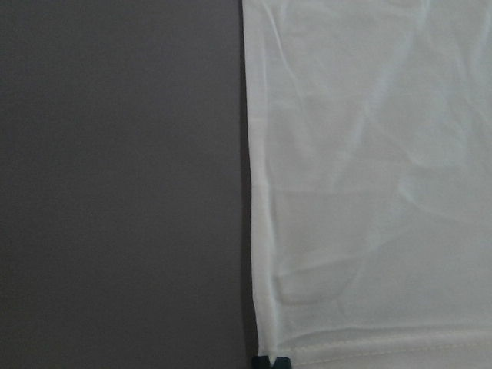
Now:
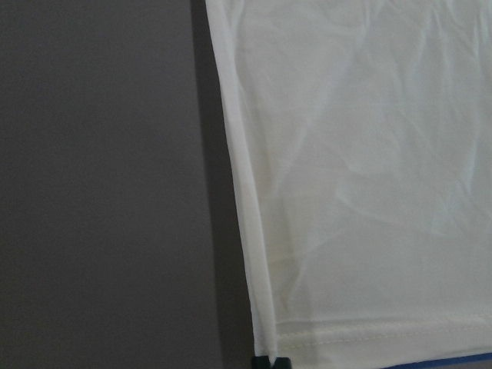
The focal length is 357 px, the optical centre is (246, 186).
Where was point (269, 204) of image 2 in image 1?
[324, 199]
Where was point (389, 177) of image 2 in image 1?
[455, 171]
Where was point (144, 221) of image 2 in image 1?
[191, 218]
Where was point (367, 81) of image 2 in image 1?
[429, 66]
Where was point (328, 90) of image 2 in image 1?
[387, 76]
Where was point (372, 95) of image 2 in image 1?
[434, 82]
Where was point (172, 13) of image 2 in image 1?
out of view
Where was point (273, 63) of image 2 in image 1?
[327, 47]
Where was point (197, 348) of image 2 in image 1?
[249, 355]
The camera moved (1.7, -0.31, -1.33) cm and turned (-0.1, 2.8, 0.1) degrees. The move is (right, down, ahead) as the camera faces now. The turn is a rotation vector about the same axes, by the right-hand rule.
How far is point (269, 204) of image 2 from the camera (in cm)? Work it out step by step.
In image 1: (324, 199)
Lens distortion: small
With the camera's turn undone = (324, 199) rotated by (0.1, -2.8, -0.1) degrees = (306, 198)
Shift in x = 306 − 269 = 37 px
Pixels from centre = 306 − 246 = 60 px
Depth = (focal length × move right − pixels from centre × move ahead) ÷ shift = (357 × 1.7 − 60 × (-1.33)) ÷ 37 = (606.9 − (-79.8)) ÷ 37 = 686.7 ÷ 37 = 18.6 cm
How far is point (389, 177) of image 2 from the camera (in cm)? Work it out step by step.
In image 1: (455, 171)
Lens distortion: small
With the camera's turn undone = (455, 171) rotated by (0.1, -2.8, -0.1) degrees = (432, 170)
Shift in x = 432 − 389 = 43 px
Pixels from centre = 432 − 246 = 186 px
Depth = (focal length × move right − pixels from centre × move ahead) ÷ shift = (357 × 1.7 − 186 × (-1.33)) ÷ 43 = (606.9 − (-247.38)) ÷ 43 = 854.28 ÷ 43 = 19.9 cm
